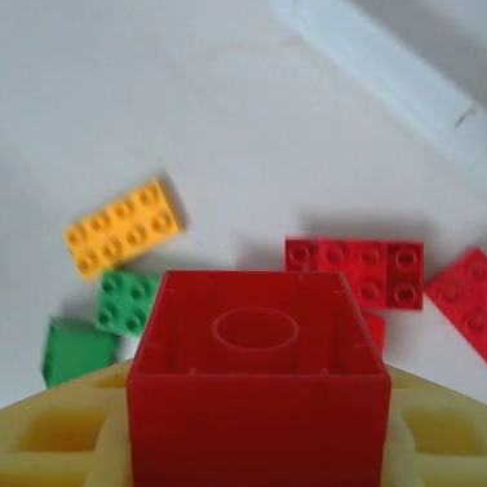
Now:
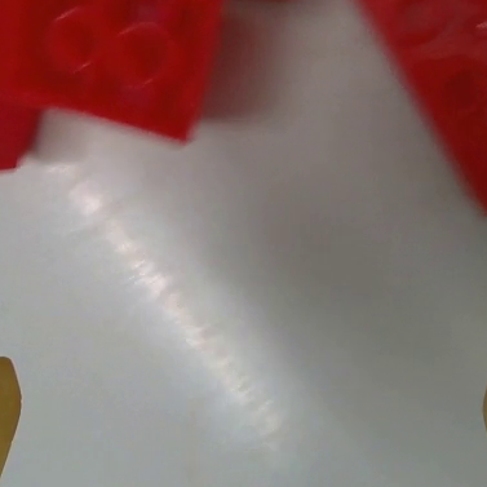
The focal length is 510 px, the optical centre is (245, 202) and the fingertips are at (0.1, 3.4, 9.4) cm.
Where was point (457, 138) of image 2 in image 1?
out of view
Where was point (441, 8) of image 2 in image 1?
[484, 316]
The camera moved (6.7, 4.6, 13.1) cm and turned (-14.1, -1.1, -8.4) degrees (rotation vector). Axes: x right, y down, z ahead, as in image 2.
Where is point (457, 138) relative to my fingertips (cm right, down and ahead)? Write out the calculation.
In image 1: out of view, so can't triangulate
Depth: about 9.7 cm
Right of the camera = (x - centre x) * depth / focal length = (457 - 245) * 9.7 / 510 = 4.0 cm
Down from the camera = (y - centre y) * depth / focal length = (138 - 202) * 9.7 / 510 = -1.2 cm
Offset = (right, down, depth) - fingertips = (4.0, -1.2, 9.7) - (0.1, 3.4, 9.4) = (3.9, -4.6, 0.3) cm
Between the fingers? no
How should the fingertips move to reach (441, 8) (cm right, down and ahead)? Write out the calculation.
In image 1: (484, 316)
Lens distortion: small
Without the rotation = (484, 316) rotated by (14.1, 1.1, 8.4) degrees = (478, 223)
Parallax in y = 223 - 8 = 215 px
Pixels from centre = 223 - 202 = 21 px
Depth = (focal length * move down - pixels from centre * move ahead) / parallax = (510 * 4.6 - 21 * 13.1) / 215 = (2346 - 275.1) / 215 = 2070.9 / 215 = 9.6 cm
Right of the camera = (x - centre x) * depth / focal length = (441 - 245) * 9.6 / 510 = 3.7 cm
Down from the camera = (y - centre y) * depth / focal length = (8 - 202) * 9.6 / 510 = -3.7 cm
Offset = (right, down, depth) - fingertips = (3.7, -3.7, 9.6) - (0.1, 3.4, 9.4) = (3.6, -7.1, 0.2) cm
Between the fingers? no
